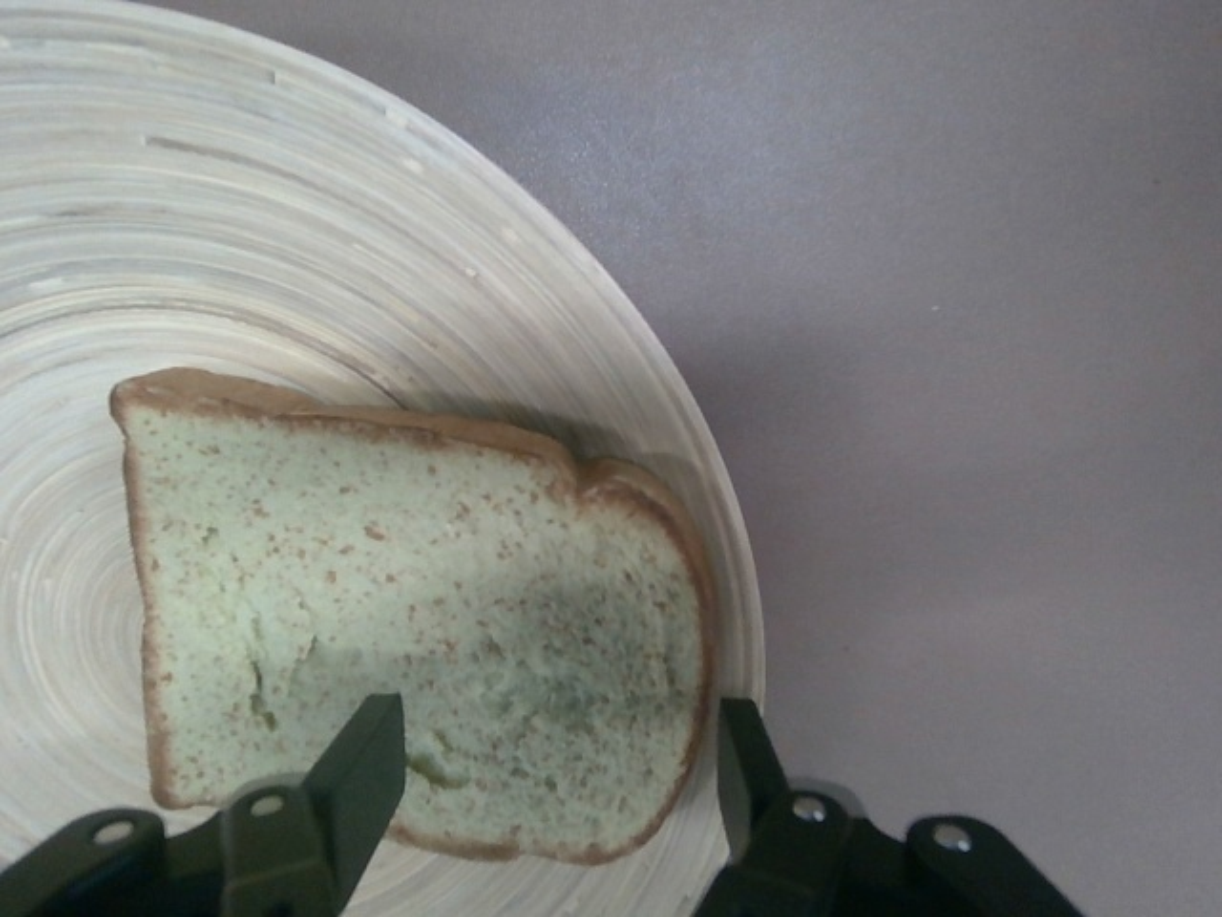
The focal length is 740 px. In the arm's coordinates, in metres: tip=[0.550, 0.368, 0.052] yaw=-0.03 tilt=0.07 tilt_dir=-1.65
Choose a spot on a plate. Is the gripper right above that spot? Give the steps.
Plate: pixel (226, 205)
Spot straight below the gripper: (568, 715)
Offset right in the picture ~ -0.074 m
Offset up in the picture ~ 0.115 m
Picture right, in the arm's axes = (cos(yaw), sin(yaw)) = (cos(-0.03), sin(-0.03)) = (1.000, -0.030)
Picture up, in the arm's axes = (-sin(yaw), cos(yaw)) = (0.030, 1.000)
Move = offset right * picture right + offset up * picture up = -0.074 * (1.000, -0.030) + 0.115 * (0.030, 1.000) = (-0.071, 0.117) m
New position = tip + move = (0.550, 0.368) + (-0.071, 0.117) = (0.479, 0.485) m
Distance to move = sqrt((-0.071)**2 + 0.117**2) = 0.137 m
Lined up (within 0.02 m)? 0.137 >= 0.02, so no
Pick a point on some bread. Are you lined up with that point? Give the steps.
Bread: pixel (333, 554)
Spot straight below the gripper: (568, 715)
Offset right in the picture ~ -0.054 m
Offset up in the picture ~ 0.036 m
Picture right, in the arm's axes = (cos(yaw), sin(yaw)) = (cos(-0.03), sin(-0.03)) = (1.000, -0.030)
Picture up, in the arm's axes = (-sin(yaw), cos(yaw)) = (0.030, 1.000)
Move = offset right * picture right + offset up * picture up = -0.054 * (1.000, -0.030) + 0.036 * (0.030, 1.000) = (-0.053, 0.038) m
New position = tip + move = (0.550, 0.368) + (-0.053, 0.038) = (0.497, 0.406) m
Distance to move = sqrt((-0.053)**2 + 0.038**2) = 0.065 m
Lined up (within 0.02 m)? 0.065 >= 0.02, so no
